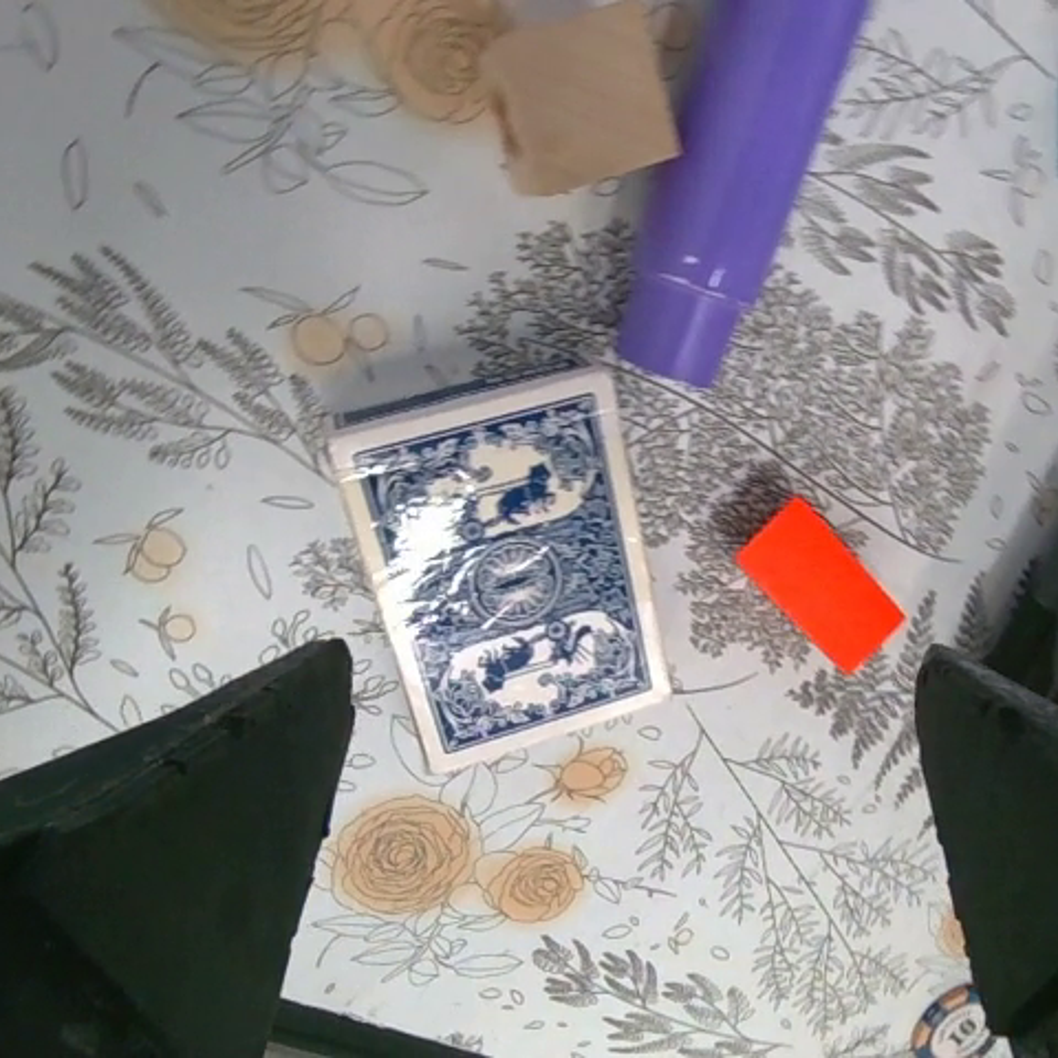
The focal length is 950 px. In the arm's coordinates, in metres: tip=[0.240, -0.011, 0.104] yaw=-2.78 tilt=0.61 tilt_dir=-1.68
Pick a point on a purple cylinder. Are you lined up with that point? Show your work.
Purple cylinder: pixel (774, 45)
Spot straight below the gripper: (527, 515)
Offset right in the picture ~ 0.052 m
Offset up in the picture ~ 0.099 m
Picture right, in the arm's axes = (cos(yaw), sin(yaw)) = (cos(-2.78), sin(-2.78)) = (-0.935, -0.354)
Picture up, in the arm's axes = (-sin(yaw), cos(yaw)) = (0.354, -0.935)
Move = offset right * picture right + offset up * picture up = 0.052 * (-0.935, -0.354) + 0.099 * (0.354, -0.935) = (-0.014, -0.111) m
New position = tip + move = (0.240, -0.011) + (-0.014, -0.111) = (0.226, -0.122) m
Distance to move = sqrt((-0.014)**2 + (-0.111)**2) = 0.112 m
Lined up (within 0.02 m)? 0.112 >= 0.02, so no
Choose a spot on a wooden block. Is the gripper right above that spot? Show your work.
Wooden block: pixel (574, 67)
Spot straight below the gripper: (527, 515)
Offset right in the picture ~ 0.011 m
Offset up in the picture ~ 0.093 m
Picture right, in the arm's axes = (cos(yaw), sin(yaw)) = (cos(-2.78), sin(-2.78)) = (-0.935, -0.354)
Picture up, in the arm's axes = (-sin(yaw), cos(yaw)) = (0.354, -0.935)
Move = offset right * picture right + offset up * picture up = 0.011 * (-0.935, -0.354) + 0.093 * (0.354, -0.935) = (0.023, -0.091) m
New position = tip + move = (0.240, -0.011) + (0.023, -0.091) = (0.263, -0.102) m
Distance to move = sqrt(0.023**2 + (-0.091)**2) = 0.094 m
Lined up (within 0.02 m)? 0.094 >= 0.02, so no
